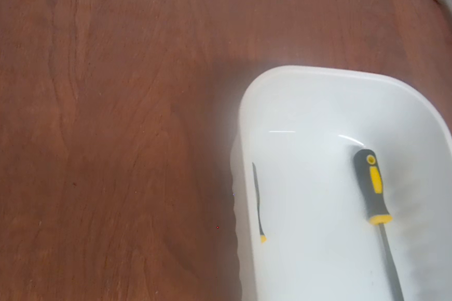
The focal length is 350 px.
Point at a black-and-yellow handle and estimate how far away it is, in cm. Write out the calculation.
Pixel: (366, 164)
Edge pixels: (361, 149), (381, 223)
Apparent size = sqrt((381 - 361)**2 + (223 - 149)**2) = 77 px
True size ~ 6.1 cm
Distance = focal length * true size / apparent size = 350 * 6.1 / 77 = 27.7 cm
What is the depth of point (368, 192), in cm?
29.5
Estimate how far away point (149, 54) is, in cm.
31.4
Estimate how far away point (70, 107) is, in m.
0.280
